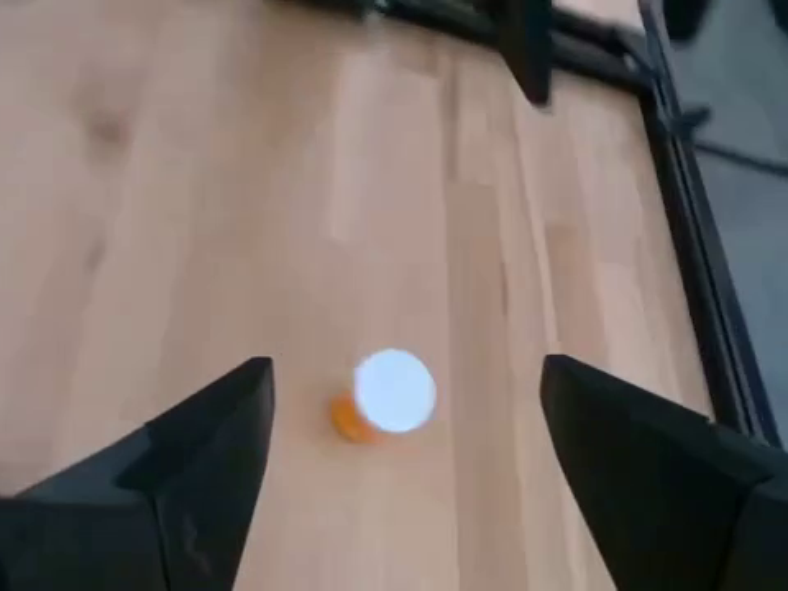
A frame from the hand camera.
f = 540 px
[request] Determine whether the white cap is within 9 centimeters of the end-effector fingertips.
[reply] nope
